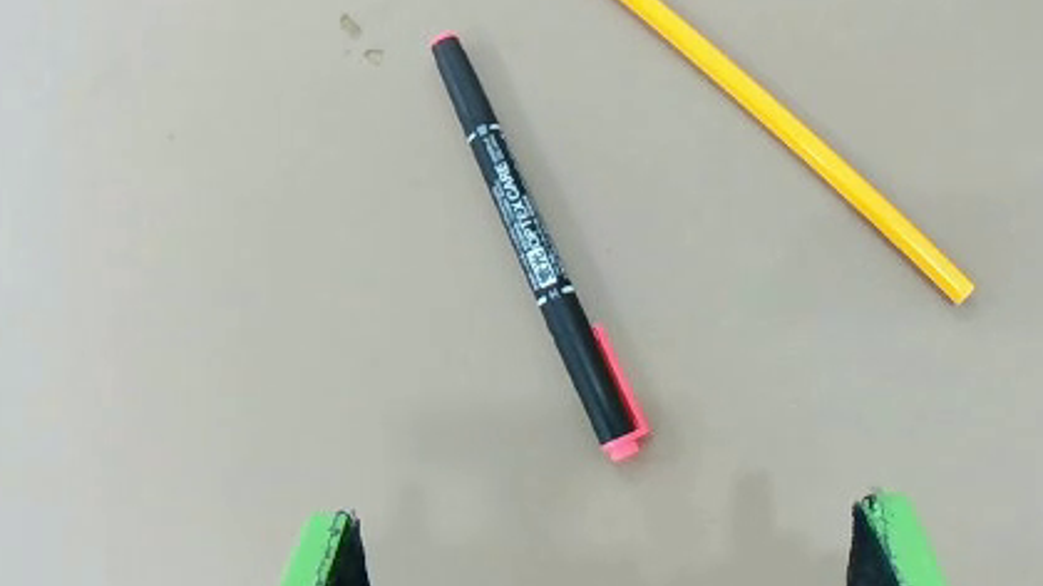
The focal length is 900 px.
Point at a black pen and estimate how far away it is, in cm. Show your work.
Position in the image: (597, 378)
Edges: (436, 39), (632, 452)
Span in pixels = sqrt((632 - 436)**2 + (452 - 39)**2) = 457 px
Real span ~ 13.2 cm
Distance = focal length * real span / span in pixels = 900 * 13.2 / 457 = 26.0 cm
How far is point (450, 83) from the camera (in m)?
0.257
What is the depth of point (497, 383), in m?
0.254
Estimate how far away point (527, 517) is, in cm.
24.9
